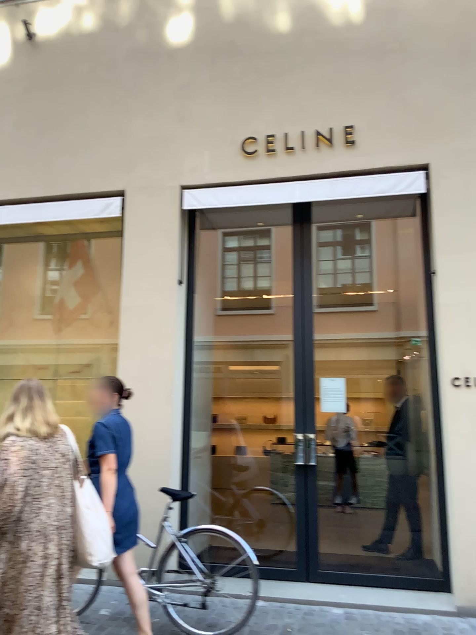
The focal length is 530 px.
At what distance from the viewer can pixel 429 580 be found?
411 centimetres

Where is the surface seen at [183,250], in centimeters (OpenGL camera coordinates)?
(-52, 61, -491)

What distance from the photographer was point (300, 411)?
4.64 metres

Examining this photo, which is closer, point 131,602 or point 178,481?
point 131,602

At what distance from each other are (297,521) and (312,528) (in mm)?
137

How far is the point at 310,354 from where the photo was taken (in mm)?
4723

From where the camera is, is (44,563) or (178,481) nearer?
(44,563)

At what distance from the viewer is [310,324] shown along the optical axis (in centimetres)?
480

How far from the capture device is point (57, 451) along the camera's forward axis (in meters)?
2.60

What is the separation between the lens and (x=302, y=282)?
4.80 metres

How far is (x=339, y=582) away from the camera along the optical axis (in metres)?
4.22

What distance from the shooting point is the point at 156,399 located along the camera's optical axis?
4625 mm

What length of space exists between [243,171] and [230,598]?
363 cm

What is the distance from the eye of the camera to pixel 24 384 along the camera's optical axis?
268 cm

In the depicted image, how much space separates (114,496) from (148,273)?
7.64 ft

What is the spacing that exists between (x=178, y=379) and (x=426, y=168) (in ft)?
9.21

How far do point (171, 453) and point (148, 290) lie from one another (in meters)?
1.47

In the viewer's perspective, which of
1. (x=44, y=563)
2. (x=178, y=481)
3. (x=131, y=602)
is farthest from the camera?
(x=178, y=481)

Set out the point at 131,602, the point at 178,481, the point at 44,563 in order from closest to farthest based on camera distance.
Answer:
1. the point at 44,563
2. the point at 131,602
3. the point at 178,481

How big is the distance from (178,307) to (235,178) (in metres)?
1.30

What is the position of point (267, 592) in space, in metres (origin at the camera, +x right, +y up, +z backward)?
(0.22, -2.16, -4.11)

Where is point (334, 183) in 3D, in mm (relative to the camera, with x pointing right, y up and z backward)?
(838, 1156, -4621)

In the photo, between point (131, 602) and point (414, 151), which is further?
point (414, 151)
